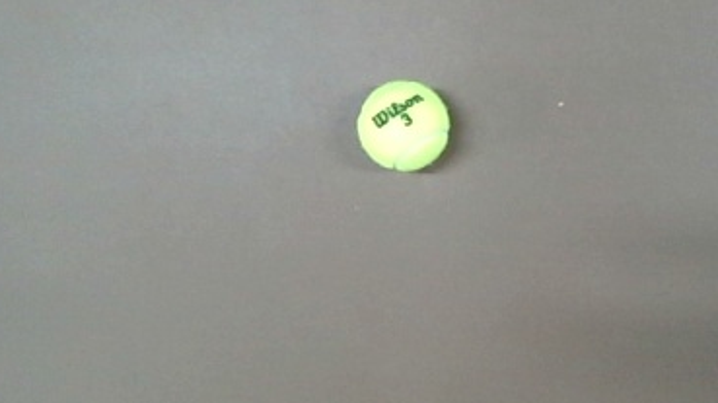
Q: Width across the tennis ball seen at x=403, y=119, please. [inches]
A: The tennis ball seen at x=403, y=119 is approximately 2.6 inches in width.
